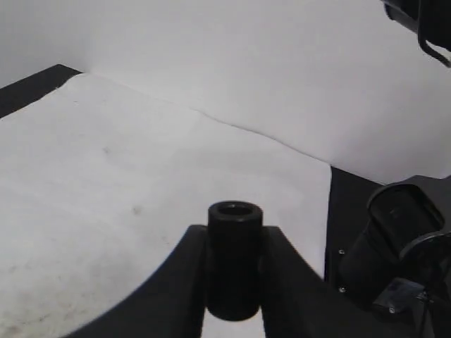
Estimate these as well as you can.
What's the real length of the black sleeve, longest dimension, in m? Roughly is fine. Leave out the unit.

0.04

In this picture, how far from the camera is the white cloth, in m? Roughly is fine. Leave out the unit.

0.55

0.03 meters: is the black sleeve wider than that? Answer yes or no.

No

